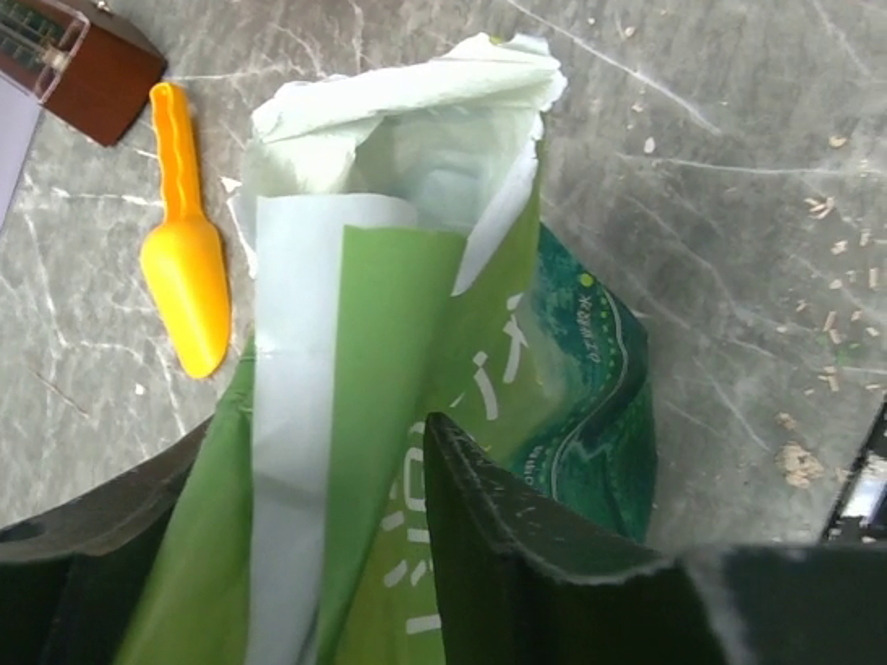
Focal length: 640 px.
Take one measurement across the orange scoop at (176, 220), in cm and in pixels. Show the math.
Physical span ≈ 23.2 cm
Endpoints: (157, 85), (199, 377)
Span in pixels = sqrt((199 - 157)^2 + (377 - 85)^2) = 295 px
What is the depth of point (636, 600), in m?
0.04
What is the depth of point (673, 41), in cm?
32.8
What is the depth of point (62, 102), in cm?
51.2
